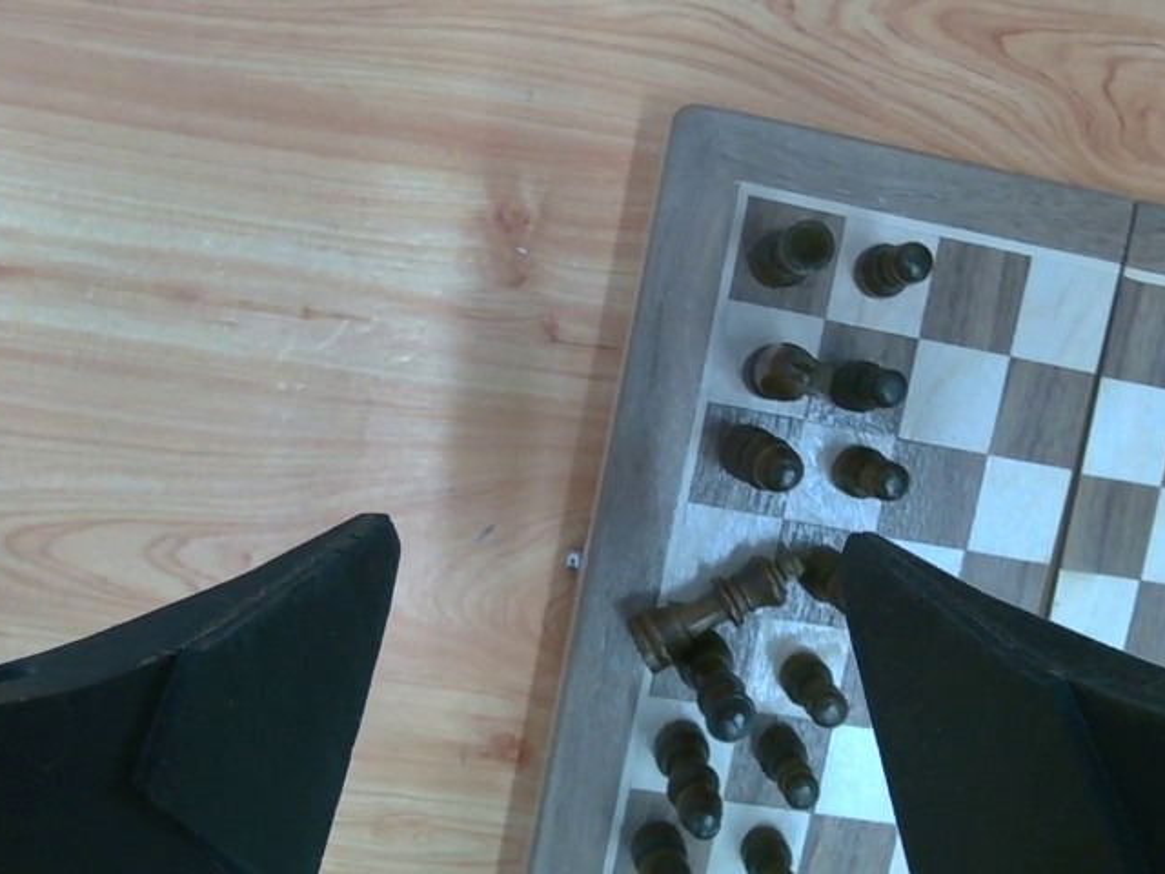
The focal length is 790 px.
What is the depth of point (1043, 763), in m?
0.076
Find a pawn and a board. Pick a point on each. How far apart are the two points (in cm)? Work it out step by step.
Pawn: pixel (781, 751), depth ≈ 23.5 cm
Board: pixel (1071, 399), depth ≈ 24.0 cm
Difference in the image plane ≈ 13.9 cm
Depth difference = 24.0 − 23.5 = 0.5 cm
Distance = √(difference in the image plane² + depth difference²) = √(13.9² + 0.5²) = 13.9 cm
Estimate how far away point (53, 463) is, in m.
0.243
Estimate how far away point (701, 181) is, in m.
0.226
